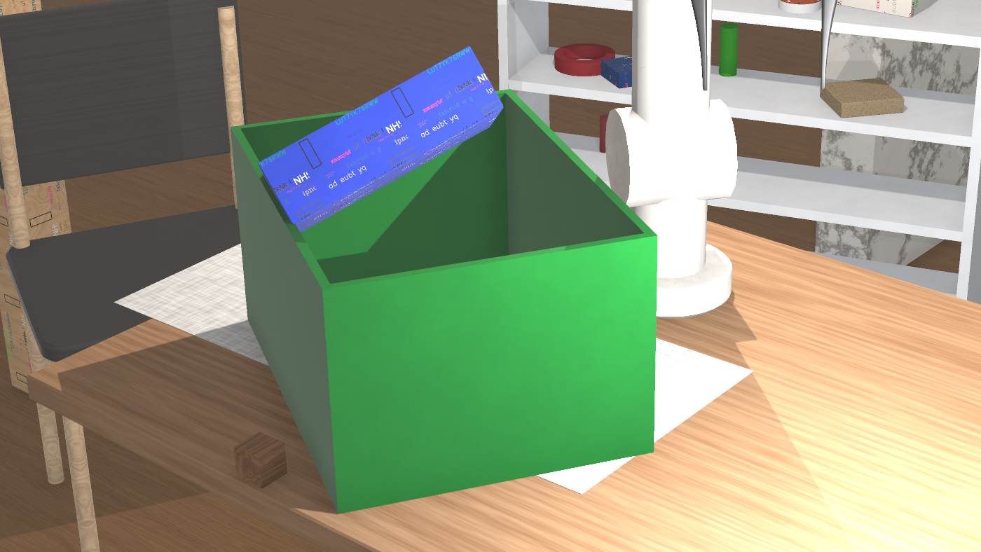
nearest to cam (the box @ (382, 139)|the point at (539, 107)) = box @ (382, 139)
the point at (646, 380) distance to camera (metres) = 1.67
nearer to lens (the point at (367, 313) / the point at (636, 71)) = point at (367, 313)
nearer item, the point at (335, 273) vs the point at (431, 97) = point at (431, 97)
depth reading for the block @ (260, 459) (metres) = 1.65
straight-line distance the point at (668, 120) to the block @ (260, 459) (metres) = 0.55
